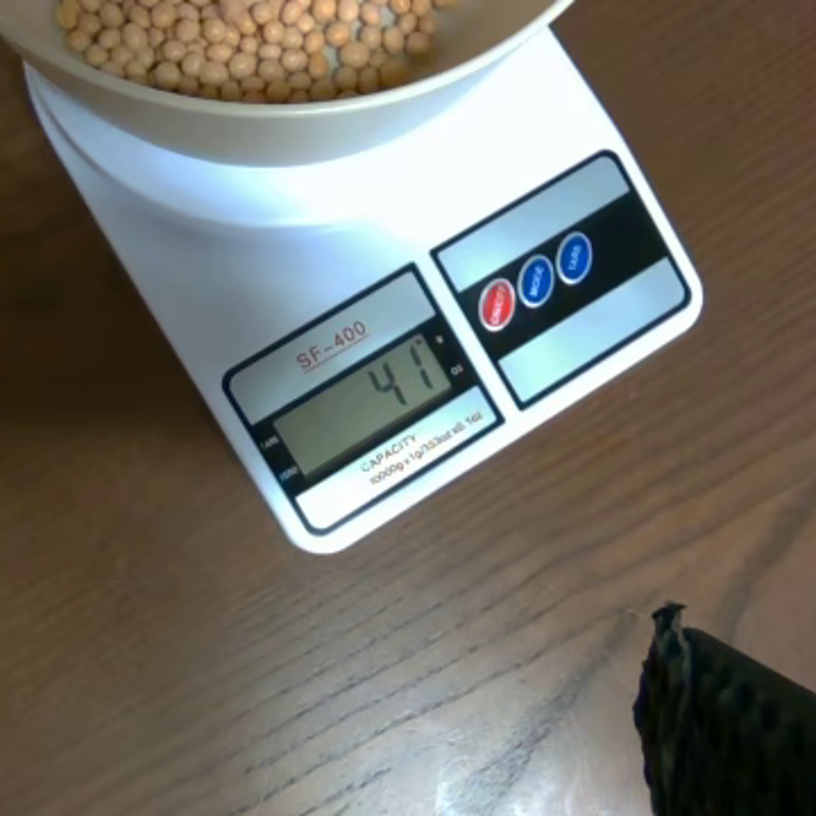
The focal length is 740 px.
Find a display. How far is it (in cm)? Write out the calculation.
Position in the image: (384, 393)
Opposite edges: (289, 447), (436, 361)
Size in the image = √((436 − 289)² + (447 − 361)²) = 170 px
Real size ≈ 5.0 cm
Distance from the camera = focal length × real size ÷ size in the image = 740 × 5.0 ÷ 170 = 21.8 cm
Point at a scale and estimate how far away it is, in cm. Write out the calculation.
Position in the image: (404, 291)
Opposite edges: (159, 324), (576, 73)
Size in the image = √((576 − 159)² + (324 − 73)²) = 487 px
Real size ≈ 14.9 cm
Distance from the camera = focal length × real size ÷ size in the image = 740 × 14.9 ÷ 487 = 22.6 cm
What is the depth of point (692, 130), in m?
0.251
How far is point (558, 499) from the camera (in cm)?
23.4
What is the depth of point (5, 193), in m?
0.236
